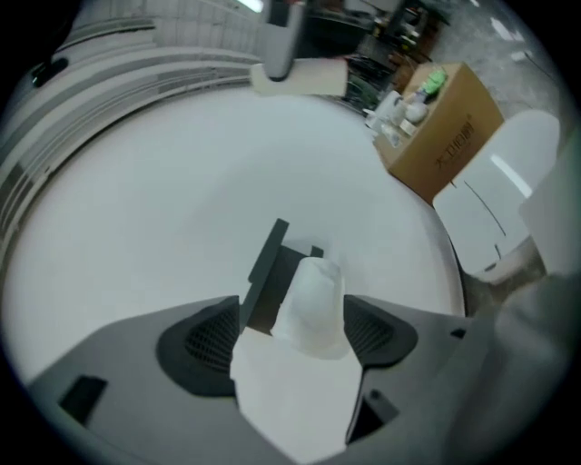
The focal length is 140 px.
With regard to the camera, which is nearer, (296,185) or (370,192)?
(296,185)

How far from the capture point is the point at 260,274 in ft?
0.504

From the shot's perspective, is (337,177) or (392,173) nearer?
(337,177)

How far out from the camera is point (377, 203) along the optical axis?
0.455 metres

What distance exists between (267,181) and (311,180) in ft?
0.469

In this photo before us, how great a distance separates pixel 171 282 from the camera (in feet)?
0.597

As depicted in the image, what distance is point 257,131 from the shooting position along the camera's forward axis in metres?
0.522

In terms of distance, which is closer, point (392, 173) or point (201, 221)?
point (201, 221)

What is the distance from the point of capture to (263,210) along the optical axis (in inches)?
12.14

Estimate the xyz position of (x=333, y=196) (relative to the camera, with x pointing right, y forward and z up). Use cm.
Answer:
(12.7, 40.3, 10.2)

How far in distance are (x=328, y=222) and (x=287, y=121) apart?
716 mm

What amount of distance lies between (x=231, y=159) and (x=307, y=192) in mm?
257

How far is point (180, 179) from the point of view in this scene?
29.2 centimetres

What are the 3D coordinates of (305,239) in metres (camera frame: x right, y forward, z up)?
(0.029, 0.300, -0.021)

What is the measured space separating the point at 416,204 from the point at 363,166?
352 mm

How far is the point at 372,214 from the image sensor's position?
41.6cm

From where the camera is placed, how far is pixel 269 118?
64.9cm

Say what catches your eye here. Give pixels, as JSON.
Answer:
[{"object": "roll", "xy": [310, 299]}]
